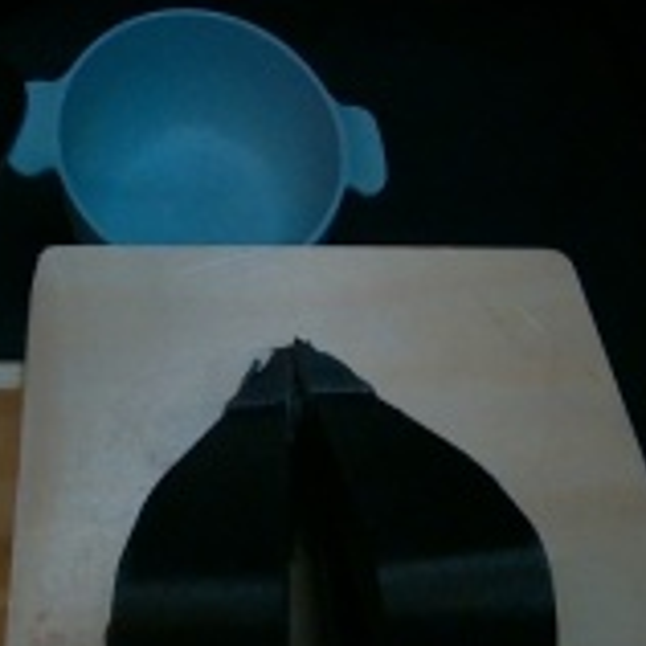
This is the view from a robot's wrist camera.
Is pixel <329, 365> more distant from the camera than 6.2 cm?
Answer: yes
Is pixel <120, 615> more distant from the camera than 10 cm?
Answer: no
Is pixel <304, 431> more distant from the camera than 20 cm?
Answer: no
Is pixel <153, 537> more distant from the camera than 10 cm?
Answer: no
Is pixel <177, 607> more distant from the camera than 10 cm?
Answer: no
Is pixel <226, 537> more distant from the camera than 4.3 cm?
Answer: yes
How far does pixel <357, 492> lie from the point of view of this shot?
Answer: approximately 8.9 cm
